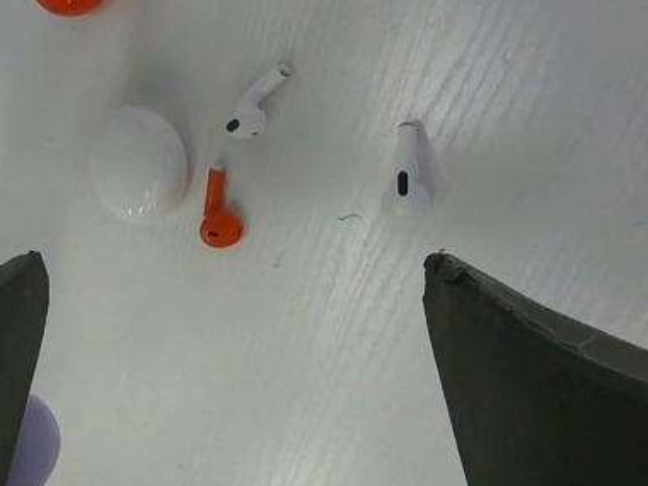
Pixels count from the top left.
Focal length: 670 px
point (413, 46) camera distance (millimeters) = 212
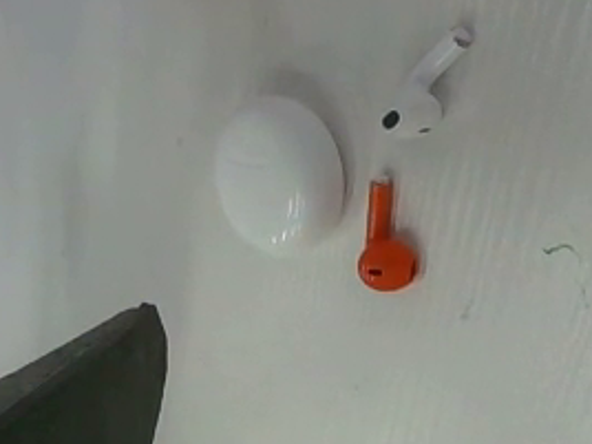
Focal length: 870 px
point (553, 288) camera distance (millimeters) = 208
